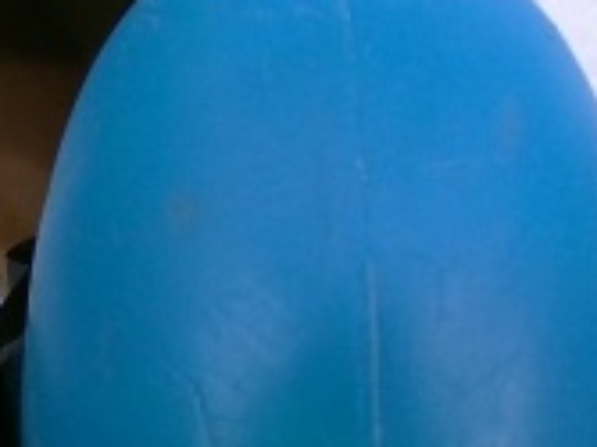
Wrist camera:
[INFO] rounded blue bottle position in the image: column 334, row 252
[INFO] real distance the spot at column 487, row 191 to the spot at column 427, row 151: 0.7 cm
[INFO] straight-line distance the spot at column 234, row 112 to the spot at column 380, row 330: 2.4 cm
